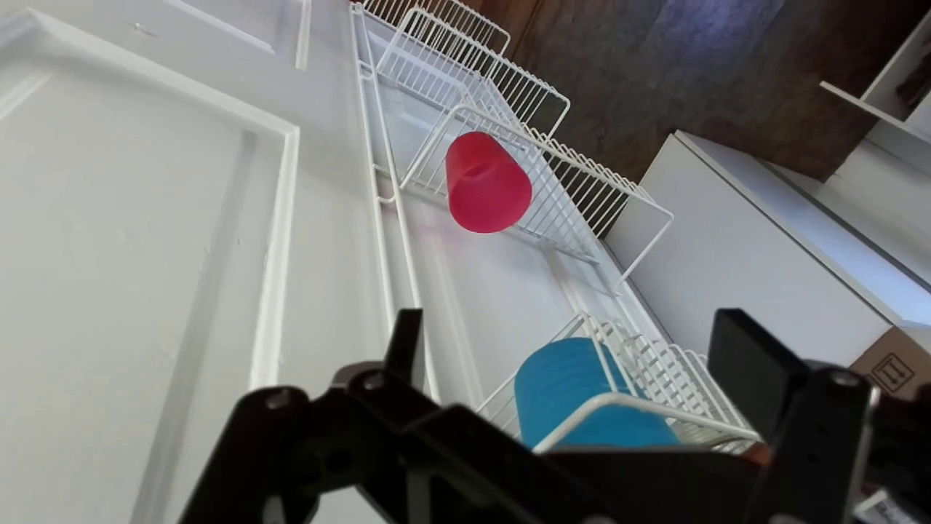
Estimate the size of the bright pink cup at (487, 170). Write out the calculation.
Physical span ~ 9.3 cm
Opposite edges: (484, 133), (493, 231)
Span in the image = sqrt((493 - 484)**2 + (231 - 133)**2) = 98 px
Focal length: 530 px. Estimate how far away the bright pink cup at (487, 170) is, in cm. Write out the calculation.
Depth = focal length * physical span / span in the image = 530 * 9.3 / 98 = 50.3 cm
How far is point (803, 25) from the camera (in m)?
1.388
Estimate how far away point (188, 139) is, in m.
0.431
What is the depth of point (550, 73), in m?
1.332
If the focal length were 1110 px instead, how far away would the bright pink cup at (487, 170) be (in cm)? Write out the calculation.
Depth = focal length * physical span / span in the image = 1110 * 9.3 / 98 = 105.3 cm
